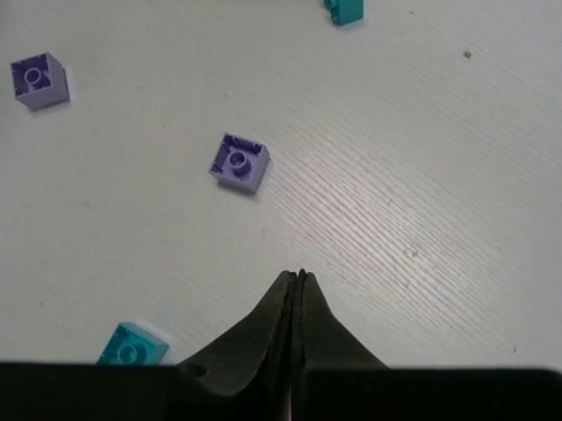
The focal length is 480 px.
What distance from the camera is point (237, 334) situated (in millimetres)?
96

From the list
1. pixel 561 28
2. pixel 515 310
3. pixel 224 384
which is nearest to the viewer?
pixel 224 384

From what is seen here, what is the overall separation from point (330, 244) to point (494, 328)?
125mm

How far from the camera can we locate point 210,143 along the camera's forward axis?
37.5 centimetres

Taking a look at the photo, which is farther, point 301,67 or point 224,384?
point 301,67

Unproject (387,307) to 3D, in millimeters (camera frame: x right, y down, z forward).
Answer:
(73, 66, 325)

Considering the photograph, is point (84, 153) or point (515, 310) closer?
point (515, 310)

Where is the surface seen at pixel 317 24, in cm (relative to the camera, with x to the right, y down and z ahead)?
(2.9, -14.7, 38.5)

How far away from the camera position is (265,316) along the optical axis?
106 millimetres

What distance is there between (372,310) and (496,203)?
0.378 ft

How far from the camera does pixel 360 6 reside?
365mm

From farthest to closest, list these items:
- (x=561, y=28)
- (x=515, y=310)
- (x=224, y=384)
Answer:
(x=561, y=28) > (x=515, y=310) > (x=224, y=384)

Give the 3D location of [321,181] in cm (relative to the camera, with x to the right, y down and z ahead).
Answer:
(3.0, -2.1, 35.4)

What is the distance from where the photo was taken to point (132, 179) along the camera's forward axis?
37.8 cm

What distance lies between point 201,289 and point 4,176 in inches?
7.38

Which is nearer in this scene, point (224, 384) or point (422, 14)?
point (224, 384)

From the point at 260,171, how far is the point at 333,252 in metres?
0.079

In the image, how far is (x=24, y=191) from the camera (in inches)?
15.38

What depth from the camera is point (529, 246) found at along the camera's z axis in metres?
0.319

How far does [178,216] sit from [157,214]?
0.054 feet

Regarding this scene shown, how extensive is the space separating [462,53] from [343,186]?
138 millimetres

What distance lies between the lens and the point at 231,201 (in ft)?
1.185

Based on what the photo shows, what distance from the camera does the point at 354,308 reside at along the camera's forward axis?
0.328 metres
